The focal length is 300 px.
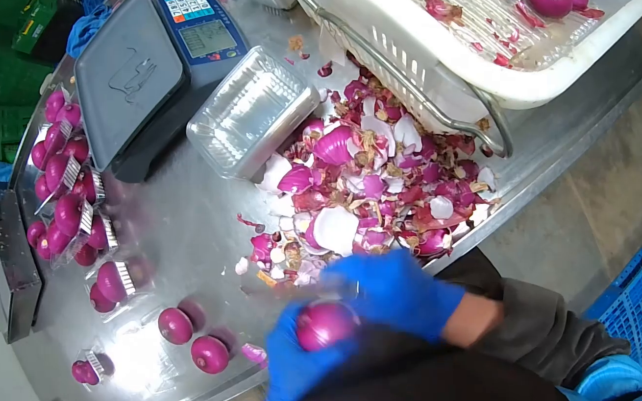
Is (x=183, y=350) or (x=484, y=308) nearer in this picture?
(x=484, y=308)

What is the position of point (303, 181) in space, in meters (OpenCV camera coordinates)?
(-0.025, -0.028, 0.439)

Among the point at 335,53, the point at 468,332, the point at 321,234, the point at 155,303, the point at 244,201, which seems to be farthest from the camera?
the point at 155,303

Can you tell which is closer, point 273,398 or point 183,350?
point 273,398

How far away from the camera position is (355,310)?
0.31 metres

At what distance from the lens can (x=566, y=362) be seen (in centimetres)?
18.1

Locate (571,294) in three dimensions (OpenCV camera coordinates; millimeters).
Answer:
(1461, 525, 1251)

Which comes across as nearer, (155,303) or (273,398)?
(273,398)

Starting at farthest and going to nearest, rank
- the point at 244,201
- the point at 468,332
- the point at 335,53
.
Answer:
1. the point at 244,201
2. the point at 335,53
3. the point at 468,332

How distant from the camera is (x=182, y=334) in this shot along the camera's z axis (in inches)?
19.71

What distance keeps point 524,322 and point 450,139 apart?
0.27 m

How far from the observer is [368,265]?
279mm

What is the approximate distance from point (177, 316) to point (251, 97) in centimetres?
41.2

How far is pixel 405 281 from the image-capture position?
0.27 metres

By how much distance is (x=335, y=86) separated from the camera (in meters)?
0.47

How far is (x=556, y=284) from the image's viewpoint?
124.0cm

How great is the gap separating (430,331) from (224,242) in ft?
1.23

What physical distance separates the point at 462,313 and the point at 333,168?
252mm

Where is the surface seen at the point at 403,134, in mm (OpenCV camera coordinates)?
(111, -92, 400)

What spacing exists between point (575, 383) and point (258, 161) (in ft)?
1.59

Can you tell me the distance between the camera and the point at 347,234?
405 millimetres

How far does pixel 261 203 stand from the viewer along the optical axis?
495 millimetres

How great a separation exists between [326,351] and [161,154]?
515 mm
